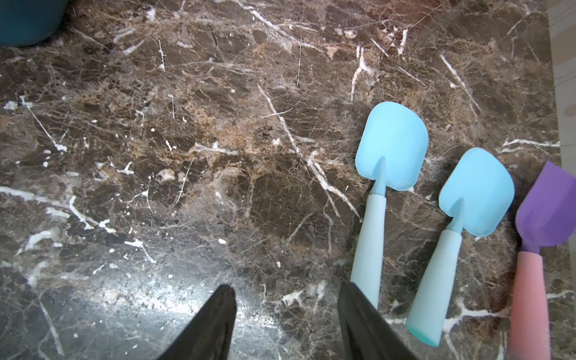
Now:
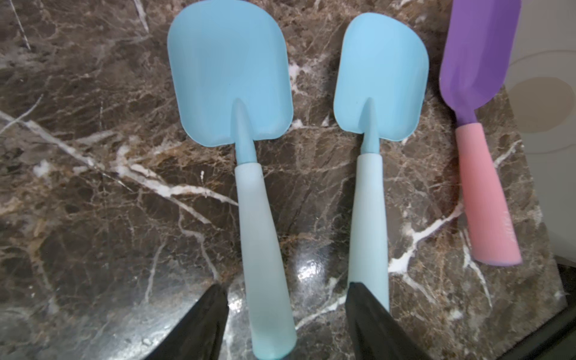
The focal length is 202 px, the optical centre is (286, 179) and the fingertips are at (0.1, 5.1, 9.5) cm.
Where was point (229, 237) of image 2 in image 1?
[346, 232]
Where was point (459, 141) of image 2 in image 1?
[519, 261]
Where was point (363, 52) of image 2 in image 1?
[471, 169]
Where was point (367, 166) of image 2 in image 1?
[450, 239]
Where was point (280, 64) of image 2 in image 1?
[419, 152]
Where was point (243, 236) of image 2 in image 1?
[362, 237]
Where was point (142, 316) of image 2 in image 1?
[283, 247]
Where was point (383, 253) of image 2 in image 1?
[444, 306]
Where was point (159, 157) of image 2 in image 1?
[330, 166]
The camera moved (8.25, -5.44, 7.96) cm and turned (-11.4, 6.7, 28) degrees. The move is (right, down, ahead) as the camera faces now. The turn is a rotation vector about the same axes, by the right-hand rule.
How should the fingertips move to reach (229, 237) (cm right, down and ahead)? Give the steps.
In image 1: (346, 232)
Lens distortion: small
Corrected for the turn = (346, 232) rotated by (11.4, -6.7, -28) degrees = (328, 164)
Parallax in x = 328 - 229 = 99 px
Pixels from centre = 328 - 286 = 42 px
Depth = (focal length * move right - pixels from centre * move ahead) / parallax = (202 * 8.25 - 42 * 7.96) / 99 = (1666.5 - 334.32) / 99 = 1332.18 / 99 = 13.5 cm
Right of the camera: about -3.8 cm
Down from the camera: about 3.6 cm
Offset = (right, down, depth) - fingertips = (-3.8, 3.6, 13.5) - (0.1, 5.1, 9.5) = (-3.9, -1.5, 4.0) cm
Between the fingers? no
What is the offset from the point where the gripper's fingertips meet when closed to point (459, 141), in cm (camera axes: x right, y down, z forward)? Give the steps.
In image 1: (519, 261)
Lens distortion: small, but non-square pixels can throw off triangulation
Estimated depth: about 16.9 cm
Right of the camera: about 14.5 cm
Down from the camera: about -2.9 cm
Offset = (right, down, depth) - fingertips = (14.5, -2.9, 16.9) - (0.1, 5.1, 9.5) = (14.4, -8.0, 7.4) cm
Between the fingers? no
